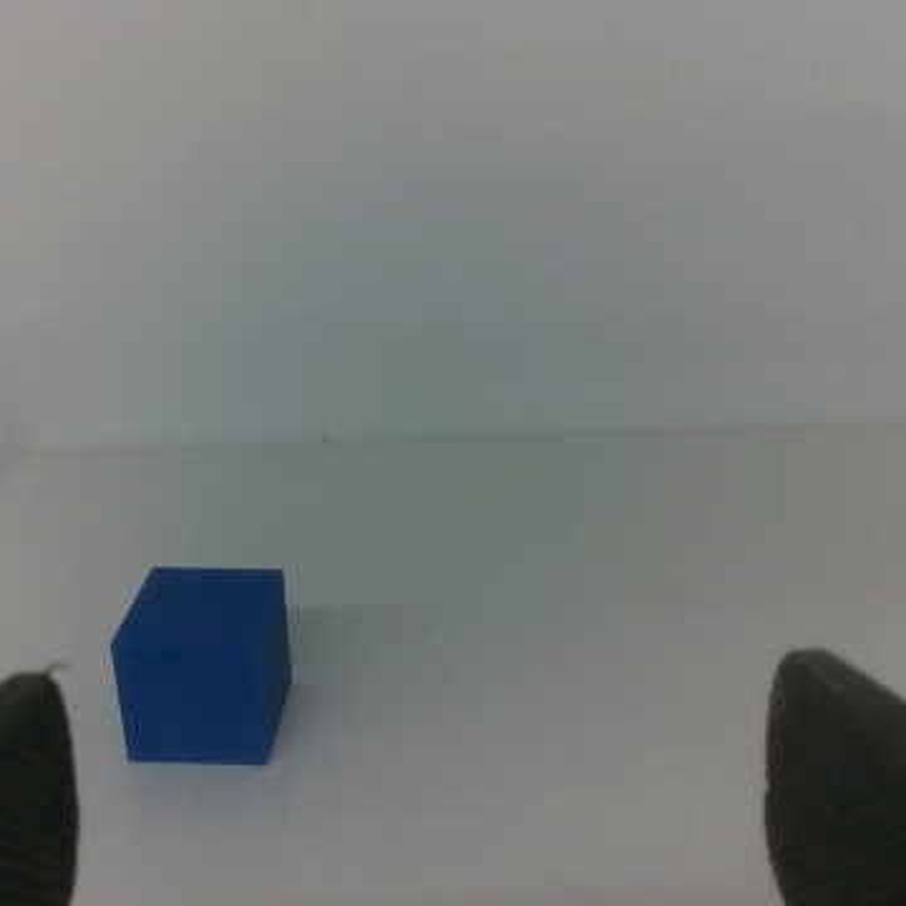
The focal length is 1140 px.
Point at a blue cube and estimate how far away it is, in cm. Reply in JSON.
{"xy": [202, 660], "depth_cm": 38.4}
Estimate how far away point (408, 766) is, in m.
0.41
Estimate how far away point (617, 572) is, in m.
0.51
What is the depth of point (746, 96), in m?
0.56
